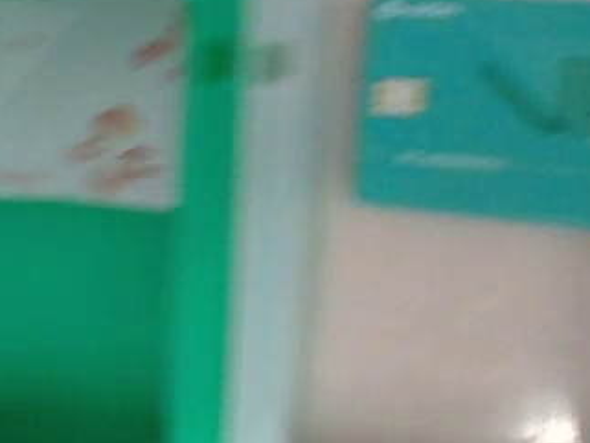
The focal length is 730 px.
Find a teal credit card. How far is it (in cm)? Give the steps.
Location: (550, 111)
Opposite edges: (536, 222), (553, 0)
Span in the image = sqrt((553 - 536)**2 + (222 - 0)**2) = 223 px
True span ~ 5.5 cm
Distance = focal length * true span / span in the image = 730 * 5.5 / 223 = 18.0 cm
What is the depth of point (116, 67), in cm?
19.1
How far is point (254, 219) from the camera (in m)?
0.128
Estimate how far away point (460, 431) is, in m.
0.209
